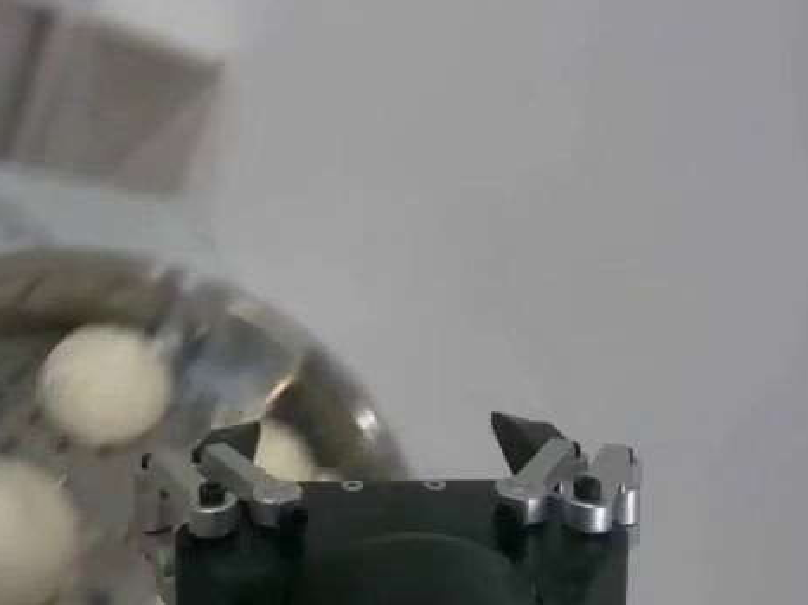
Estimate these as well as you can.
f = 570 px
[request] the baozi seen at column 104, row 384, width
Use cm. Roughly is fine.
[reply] About 7 cm.
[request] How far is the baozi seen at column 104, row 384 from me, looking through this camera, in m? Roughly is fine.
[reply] About 0.34 m.
